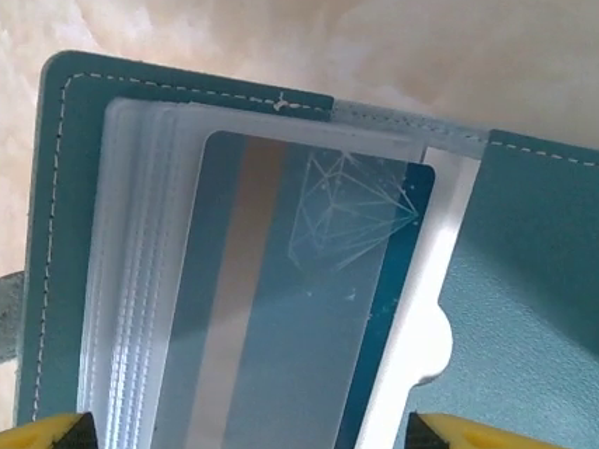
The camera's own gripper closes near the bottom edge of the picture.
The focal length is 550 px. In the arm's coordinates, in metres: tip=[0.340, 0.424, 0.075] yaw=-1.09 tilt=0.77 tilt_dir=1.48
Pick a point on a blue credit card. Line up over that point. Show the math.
Blue credit card: pixel (277, 324)
Spot straight below the gripper: (391, 362)
Gap right in the picture ~ -0.011 m
Gap up in the picture ~ 0.014 m
Picture right, in the arm's axes = (cos(yaw), sin(yaw)) = (cos(-1.09), sin(-1.09)) = (0.462, -0.887)
Picture up, in the arm's axes = (-sin(yaw), cos(yaw)) = (0.887, 0.462)
Move = gap right * picture right + gap up * picture up = -0.011 * (0.462, -0.887) + 0.014 * (0.887, 0.462) = (0.007, 0.016) m
New position = tip + move = (0.340, 0.424) + (0.007, 0.016) = (0.347, 0.440) m
Distance to move = sqrt(0.007**2 + 0.016**2) = 0.017 m
Lined up before the move (within 0.02 m)? 0.017 < 0.02, so yes
